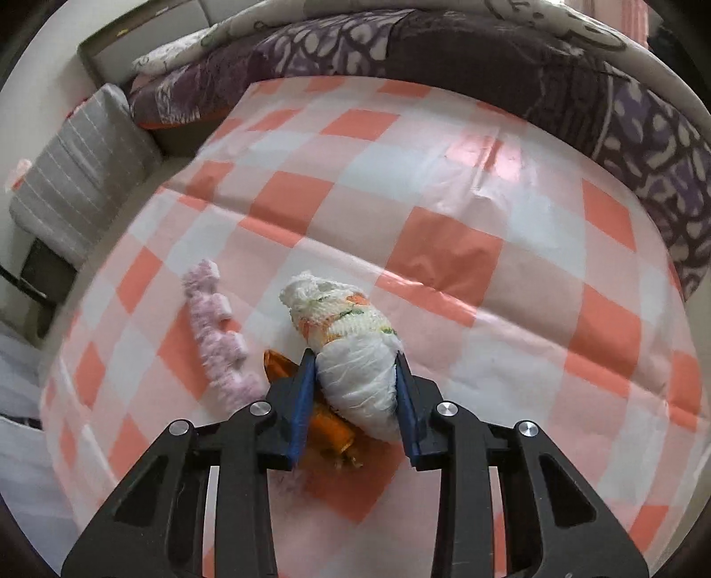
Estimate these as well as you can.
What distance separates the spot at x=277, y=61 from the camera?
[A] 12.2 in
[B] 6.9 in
A
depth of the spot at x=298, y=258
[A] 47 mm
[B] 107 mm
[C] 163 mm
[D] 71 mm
C
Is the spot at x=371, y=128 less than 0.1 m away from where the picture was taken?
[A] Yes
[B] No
B
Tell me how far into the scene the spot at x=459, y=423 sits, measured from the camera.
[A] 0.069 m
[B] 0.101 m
A
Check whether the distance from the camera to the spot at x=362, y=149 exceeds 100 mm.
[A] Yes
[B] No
A
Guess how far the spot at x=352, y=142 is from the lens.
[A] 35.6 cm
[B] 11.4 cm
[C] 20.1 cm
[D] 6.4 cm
C
